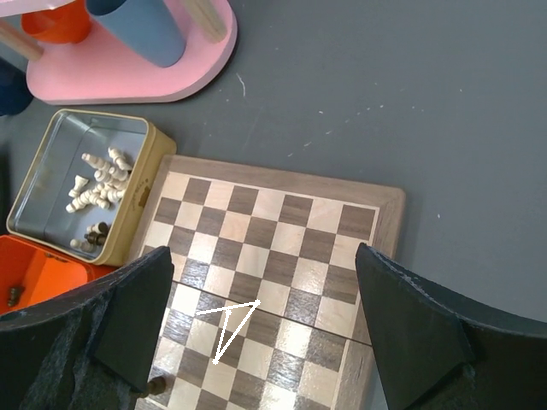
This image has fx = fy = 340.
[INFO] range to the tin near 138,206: 40.2 cm
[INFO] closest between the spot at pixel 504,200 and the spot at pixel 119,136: The spot at pixel 504,200
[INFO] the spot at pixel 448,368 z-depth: 7.3 cm
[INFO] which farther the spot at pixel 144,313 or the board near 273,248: The board near 273,248
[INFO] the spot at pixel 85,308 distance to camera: 7.9 cm
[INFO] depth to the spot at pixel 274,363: 30.6 cm
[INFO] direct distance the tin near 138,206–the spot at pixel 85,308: 34.4 cm
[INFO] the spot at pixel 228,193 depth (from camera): 37.3 cm
